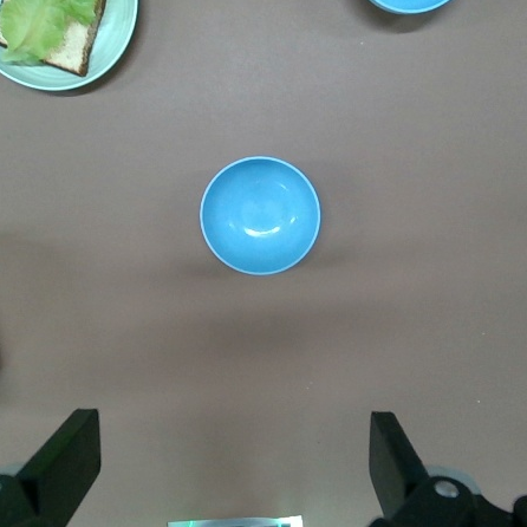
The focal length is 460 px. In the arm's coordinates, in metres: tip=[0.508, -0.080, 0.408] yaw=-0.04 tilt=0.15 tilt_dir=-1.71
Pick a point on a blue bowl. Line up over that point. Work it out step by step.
Blue bowl: pixel (260, 207)
Where the gripper would land: (261, 222)
Offset right in the picture ≈ -0.001 m
Offset up in the picture ≈ 0.019 m
Picture right, in the arm's axes = (cos(yaw), sin(yaw)) = (cos(-0.04), sin(-0.04)) = (0.999, -0.040)
Picture up, in the arm's axes = (-sin(yaw), cos(yaw)) = (0.040, 0.999)
Move = offset right × picture right + offset up × picture up = -0.001 × (0.999, -0.040) + 0.019 × (0.040, 0.999) = (0.000, 0.019) m
New position = tip + move = (0.508, -0.080) + (0.000, 0.019) = (0.508, -0.061) m
Distance to move = √(0.000² + 0.019²) = 0.019 m
Lined up to begin with (within 0.02 m)? 0.019 < 0.02, so yes
